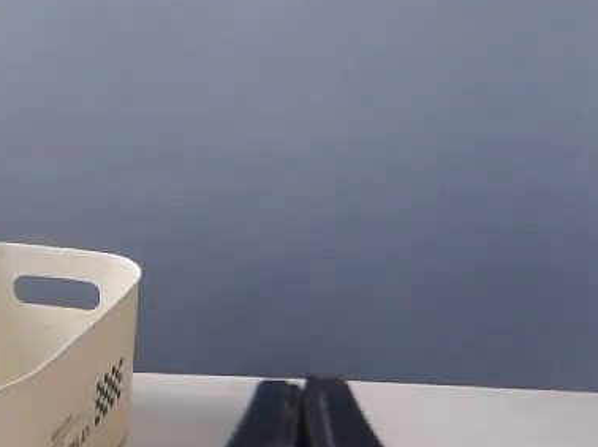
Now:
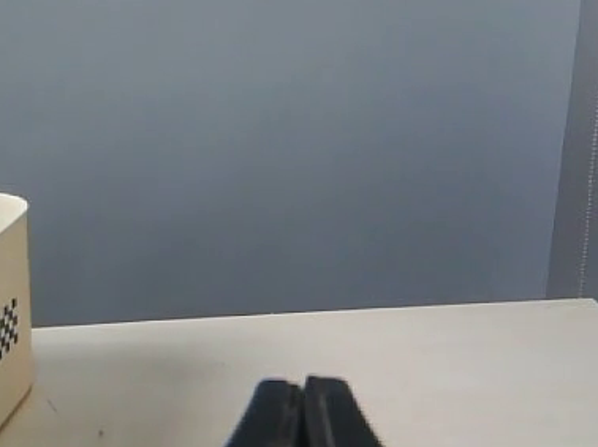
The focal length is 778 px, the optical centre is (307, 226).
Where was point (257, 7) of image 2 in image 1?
[357, 74]
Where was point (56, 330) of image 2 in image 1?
[152, 377]
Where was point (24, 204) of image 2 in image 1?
[137, 270]
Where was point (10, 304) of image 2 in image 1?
[117, 363]
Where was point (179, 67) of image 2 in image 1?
[279, 126]
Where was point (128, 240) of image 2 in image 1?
[218, 283]
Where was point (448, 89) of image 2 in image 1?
[539, 162]
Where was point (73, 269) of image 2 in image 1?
[165, 305]
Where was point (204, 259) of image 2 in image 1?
[287, 307]
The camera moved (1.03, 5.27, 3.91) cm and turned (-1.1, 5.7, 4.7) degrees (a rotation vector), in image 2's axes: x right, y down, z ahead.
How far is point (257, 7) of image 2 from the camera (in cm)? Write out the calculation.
Same point in image 1: (357, 74)
Lens distortion: small
With the camera's turn undone = (357, 74) rotated by (1.1, -5.7, -4.7) degrees = (266, 58)
Parallax in y = 58 − 7 = 51 px
Pixels from centre = 58 − 226 = -168 px
Depth = (focal length × move down − pixels from centre × move ahead) ÷ parallax = (778 × 5.27 − (-168) × 3.91) ÷ 51 = (4100.06 − (-656.88)) ÷ 51 = 4756.94 ÷ 51 = 93.3 cm
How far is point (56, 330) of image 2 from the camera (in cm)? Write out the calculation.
Same point in image 1: (152, 377)
Lens distortion: small
With the camera's turn undone = (152, 377) rotated by (1.1, -5.7, -4.7) degrees = (83, 381)
Parallax in y = 381 − 330 = 51 px
Pixels from centre = 381 − 226 = 155 px
Depth = (focal length × move down − pixels from centre × move ahead) ÷ parallax = (778 × 5.27 − 155 × 3.91) ÷ 51 = (4100.06 − 606.05) ÷ 51 = 3494.01 ÷ 51 = 68.5 cm
